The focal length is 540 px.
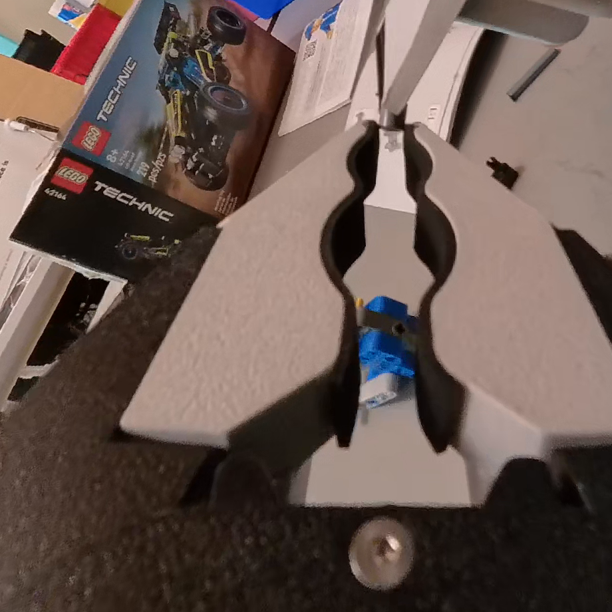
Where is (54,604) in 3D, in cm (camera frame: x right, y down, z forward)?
(-2.1, 2.4, 5.8)

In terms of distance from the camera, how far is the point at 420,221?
0.328 feet

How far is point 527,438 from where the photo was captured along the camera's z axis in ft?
0.22

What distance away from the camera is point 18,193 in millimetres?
481

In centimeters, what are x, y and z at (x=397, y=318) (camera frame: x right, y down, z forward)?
(3.9, 0.2, 22.4)

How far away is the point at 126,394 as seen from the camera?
0.252 ft

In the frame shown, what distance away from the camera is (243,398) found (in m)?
0.07

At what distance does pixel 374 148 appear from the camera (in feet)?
0.39

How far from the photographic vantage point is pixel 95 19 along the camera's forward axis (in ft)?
5.54

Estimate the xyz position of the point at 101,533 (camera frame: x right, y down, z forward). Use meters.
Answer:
(-0.020, 0.021, 0.066)

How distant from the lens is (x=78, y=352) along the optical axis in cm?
8.3

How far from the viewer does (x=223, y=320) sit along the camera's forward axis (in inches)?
3.30
